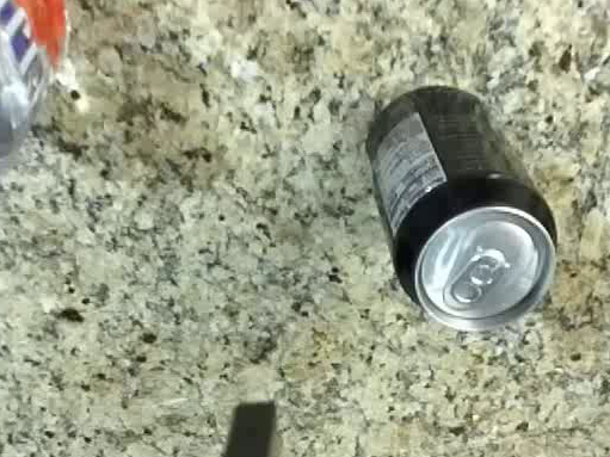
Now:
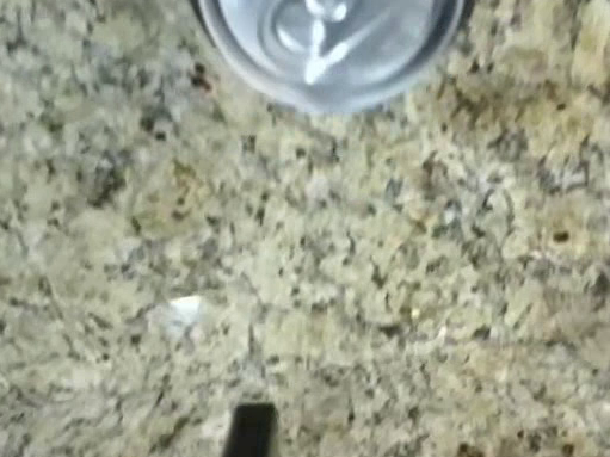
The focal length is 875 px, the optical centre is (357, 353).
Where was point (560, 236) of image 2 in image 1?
[575, 357]
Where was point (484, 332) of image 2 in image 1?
[523, 426]
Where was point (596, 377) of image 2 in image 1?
[608, 453]
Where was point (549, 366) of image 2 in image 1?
[574, 448]
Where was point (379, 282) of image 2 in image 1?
[450, 398]
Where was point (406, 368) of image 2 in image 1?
out of view
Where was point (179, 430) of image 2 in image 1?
out of view
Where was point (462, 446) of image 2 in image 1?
out of view
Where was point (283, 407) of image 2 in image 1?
out of view
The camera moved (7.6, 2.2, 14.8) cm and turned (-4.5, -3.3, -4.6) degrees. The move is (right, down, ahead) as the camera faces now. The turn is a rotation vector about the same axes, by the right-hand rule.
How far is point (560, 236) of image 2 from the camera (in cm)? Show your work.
In image 1: (575, 357)
Lens distortion: small
Without the rotation = (575, 357) rotated by (4.5, 3.3, 4.6) degrees = (632, 308)
Shift in x = 632 - 560 = 72 px
Pixels from centre = 632 - 357 = 275 px
Depth = (focal length * move right - pixels from centre * move ahead) / shift = (875 * 7.6 - 275 * 14.8) / 72 = (6650 - 4070) / 72 = 2580 / 72 = 35.8 cm
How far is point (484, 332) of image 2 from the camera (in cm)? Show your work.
In image 1: (523, 426)
Lens distortion: small
Without the rotation = (523, 426) rotated by (4.5, 3.3, 4.6) degrees = (571, 373)
Shift in x = 571 - 484 = 87 px
Pixels from centre = 571 - 357 = 214 px
Depth = (focal length * move right - pixels from centre * move ahead) / shift = (875 * 7.6 - 214 * 14.8) / 87 = (6650 - 3167.2) / 87 = 3482.8 / 87 = 40.0 cm
